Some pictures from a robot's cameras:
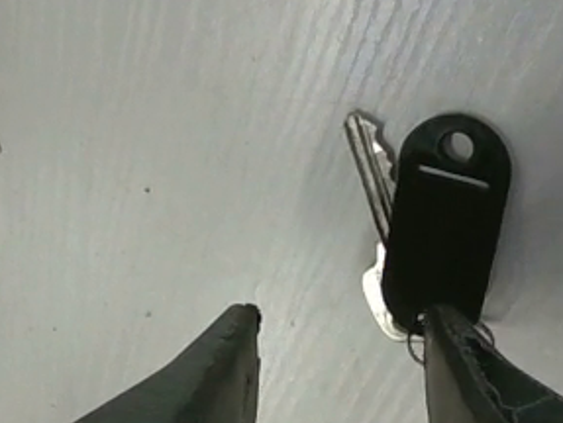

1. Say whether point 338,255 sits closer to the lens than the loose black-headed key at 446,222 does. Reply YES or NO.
NO
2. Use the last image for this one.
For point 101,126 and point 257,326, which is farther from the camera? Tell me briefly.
Looks like point 101,126.
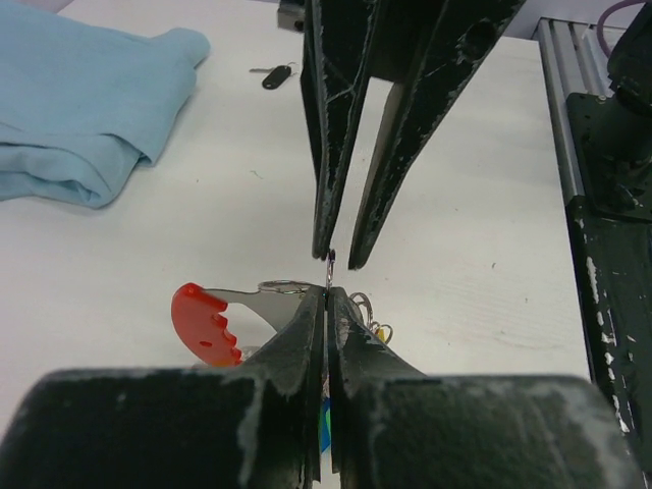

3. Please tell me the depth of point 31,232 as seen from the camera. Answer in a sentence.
Its depth is about 0.349 m.
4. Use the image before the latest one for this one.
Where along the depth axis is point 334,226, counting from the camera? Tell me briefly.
Maybe 0.166 m.
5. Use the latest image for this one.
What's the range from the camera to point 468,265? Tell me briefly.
Somewhere near 0.347 m.
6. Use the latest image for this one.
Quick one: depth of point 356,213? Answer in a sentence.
It's 0.376 m away.
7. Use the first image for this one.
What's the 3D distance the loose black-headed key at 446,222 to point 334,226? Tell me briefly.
Straight line: 0.028 m.
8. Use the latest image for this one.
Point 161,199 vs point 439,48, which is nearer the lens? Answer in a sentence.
The nearer one is point 439,48.
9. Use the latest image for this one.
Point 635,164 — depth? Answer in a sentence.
Point 635,164 sits about 0.404 m away.
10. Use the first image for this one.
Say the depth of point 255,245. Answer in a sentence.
It's about 0.181 m away.
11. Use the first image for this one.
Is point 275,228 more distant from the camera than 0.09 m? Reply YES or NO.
YES
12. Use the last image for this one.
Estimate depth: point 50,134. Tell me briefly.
0.358 m from the camera.
